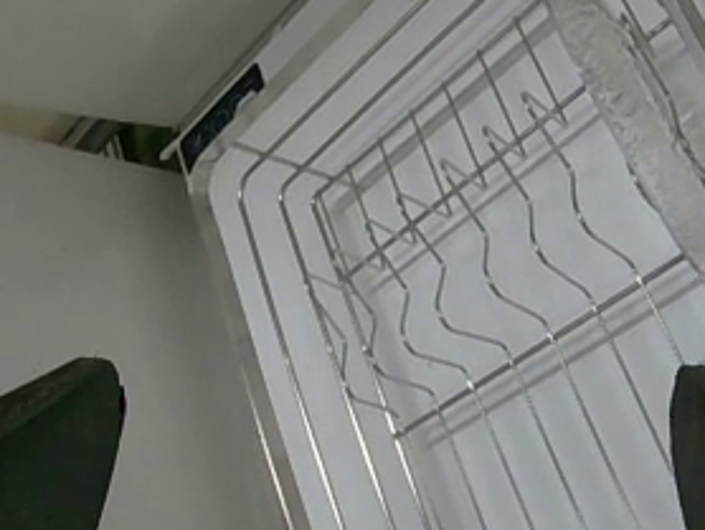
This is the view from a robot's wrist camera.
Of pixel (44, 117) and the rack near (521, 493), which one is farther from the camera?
pixel (44, 117)
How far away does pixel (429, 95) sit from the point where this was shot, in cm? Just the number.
62.8
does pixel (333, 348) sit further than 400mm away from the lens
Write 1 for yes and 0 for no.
1
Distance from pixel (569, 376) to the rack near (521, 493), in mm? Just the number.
74
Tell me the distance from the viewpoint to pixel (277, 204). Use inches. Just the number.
28.3
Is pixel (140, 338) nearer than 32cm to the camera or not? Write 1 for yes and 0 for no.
0
